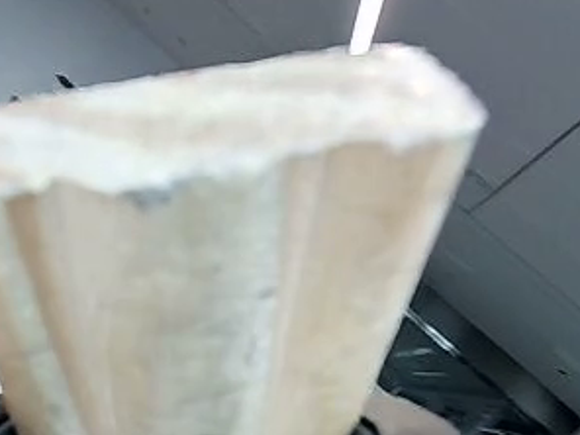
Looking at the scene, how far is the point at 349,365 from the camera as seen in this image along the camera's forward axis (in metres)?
0.067

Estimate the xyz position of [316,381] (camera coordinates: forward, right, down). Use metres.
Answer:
(0.067, 0.003, 0.018)

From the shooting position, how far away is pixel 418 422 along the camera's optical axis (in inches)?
2.95

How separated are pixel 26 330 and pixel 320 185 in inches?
1.31

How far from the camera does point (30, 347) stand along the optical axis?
5.9 cm

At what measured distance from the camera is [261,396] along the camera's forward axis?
6.4cm

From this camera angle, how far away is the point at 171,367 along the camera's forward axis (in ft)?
0.196

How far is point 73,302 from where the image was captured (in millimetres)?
57

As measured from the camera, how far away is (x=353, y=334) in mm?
66

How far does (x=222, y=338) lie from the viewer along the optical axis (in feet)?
0.196

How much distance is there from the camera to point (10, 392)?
0.063 m

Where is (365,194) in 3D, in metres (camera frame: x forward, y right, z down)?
(0.061, 0.007, -0.002)

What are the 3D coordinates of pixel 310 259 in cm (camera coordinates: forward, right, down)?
(6.1, 0.2, 0.4)

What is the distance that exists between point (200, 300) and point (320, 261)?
1.3cm
